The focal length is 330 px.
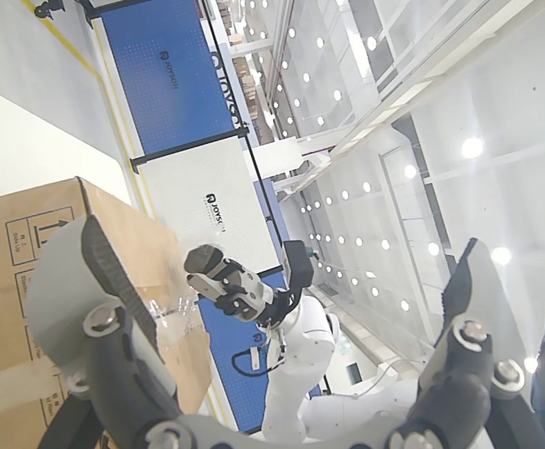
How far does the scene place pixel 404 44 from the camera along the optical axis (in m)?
4.587

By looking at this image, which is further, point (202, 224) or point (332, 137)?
point (332, 137)

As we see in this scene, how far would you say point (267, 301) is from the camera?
50.8 centimetres

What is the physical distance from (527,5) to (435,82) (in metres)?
1.541

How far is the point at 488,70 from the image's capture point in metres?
3.803

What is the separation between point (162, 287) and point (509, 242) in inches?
195.13

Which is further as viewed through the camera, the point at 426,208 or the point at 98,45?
the point at 426,208

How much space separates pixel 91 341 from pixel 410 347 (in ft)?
24.290

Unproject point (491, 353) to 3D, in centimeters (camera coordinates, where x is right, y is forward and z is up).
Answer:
(5.4, 7.7, -3.2)

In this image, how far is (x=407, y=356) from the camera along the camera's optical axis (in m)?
6.458

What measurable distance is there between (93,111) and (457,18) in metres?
3.801

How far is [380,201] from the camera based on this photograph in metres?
6.397

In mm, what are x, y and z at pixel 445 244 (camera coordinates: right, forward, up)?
(2802, 5163, -332)

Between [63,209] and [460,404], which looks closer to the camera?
[460,404]

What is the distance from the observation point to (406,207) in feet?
18.906

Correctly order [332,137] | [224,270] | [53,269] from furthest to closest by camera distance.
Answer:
1. [332,137]
2. [224,270]
3. [53,269]

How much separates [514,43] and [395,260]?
4.084 meters

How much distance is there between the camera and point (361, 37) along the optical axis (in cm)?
531.5

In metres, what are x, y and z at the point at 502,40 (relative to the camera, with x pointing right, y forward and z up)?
(2.552, 3.413, 2.056)

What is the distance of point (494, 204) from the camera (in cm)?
416.7

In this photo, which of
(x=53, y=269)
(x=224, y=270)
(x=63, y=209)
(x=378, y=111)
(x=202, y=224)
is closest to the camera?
(x=53, y=269)

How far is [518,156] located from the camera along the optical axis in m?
3.649

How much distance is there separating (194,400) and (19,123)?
1.464 feet
